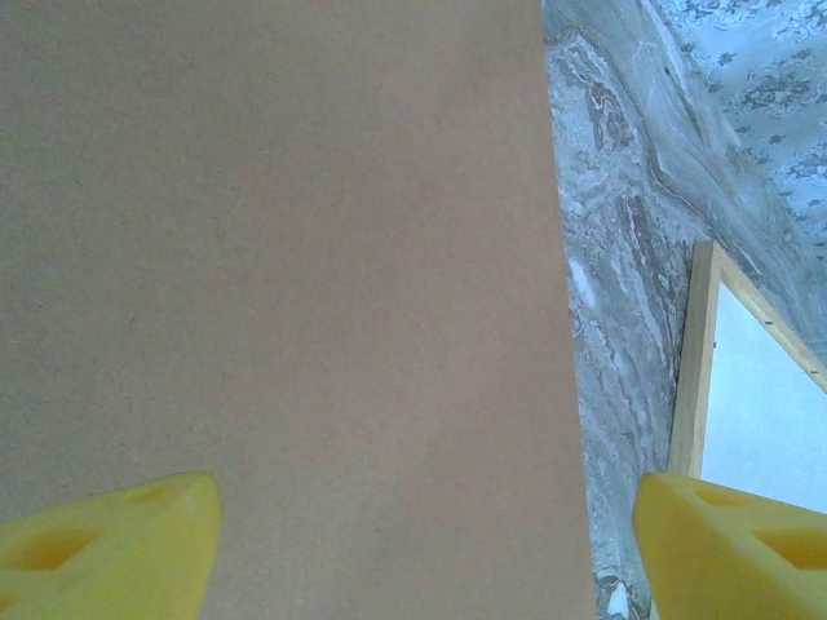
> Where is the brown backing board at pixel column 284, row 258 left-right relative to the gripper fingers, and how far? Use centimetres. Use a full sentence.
With respect to the gripper tips, the lateral displacement of the brown backing board at pixel column 284, row 258 is 5.0 centimetres to the left.
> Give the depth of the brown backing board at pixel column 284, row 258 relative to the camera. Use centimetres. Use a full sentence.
Relative to the camera, the brown backing board at pixel column 284, row 258 sits at a depth of 17.9 centimetres.
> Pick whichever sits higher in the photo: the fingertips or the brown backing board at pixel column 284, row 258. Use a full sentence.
The brown backing board at pixel column 284, row 258 is higher in the photo.
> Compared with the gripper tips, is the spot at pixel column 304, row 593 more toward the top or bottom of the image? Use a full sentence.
The spot at pixel column 304, row 593 is nearer the bottom of the image than the gripper tips.
